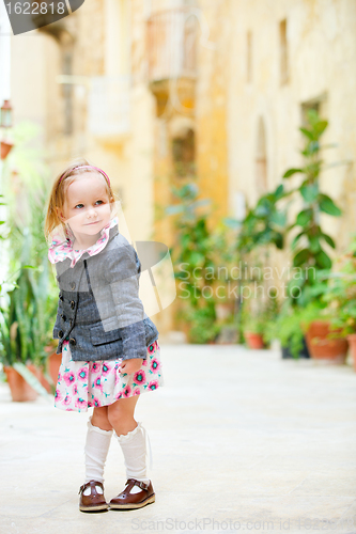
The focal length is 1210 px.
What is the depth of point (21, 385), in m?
7.026
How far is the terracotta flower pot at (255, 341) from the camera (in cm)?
1422.2
